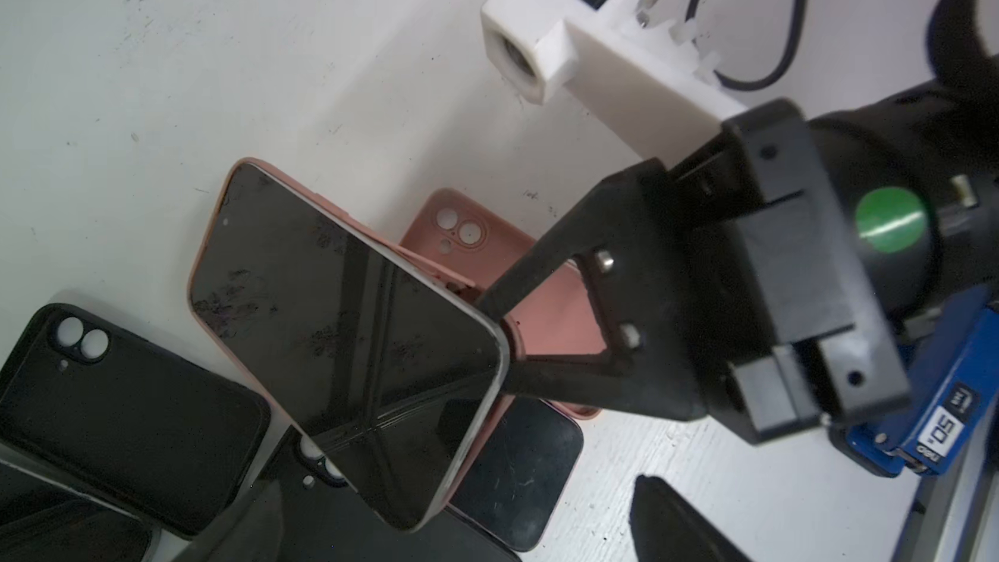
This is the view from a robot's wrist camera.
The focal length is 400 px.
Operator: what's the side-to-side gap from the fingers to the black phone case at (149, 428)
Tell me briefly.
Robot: Approximately 17.6 cm to the left.
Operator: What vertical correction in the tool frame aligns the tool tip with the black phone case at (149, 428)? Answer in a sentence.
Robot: Shift 8.7 cm down.
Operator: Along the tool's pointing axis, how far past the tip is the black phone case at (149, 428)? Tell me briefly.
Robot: 10.3 cm.
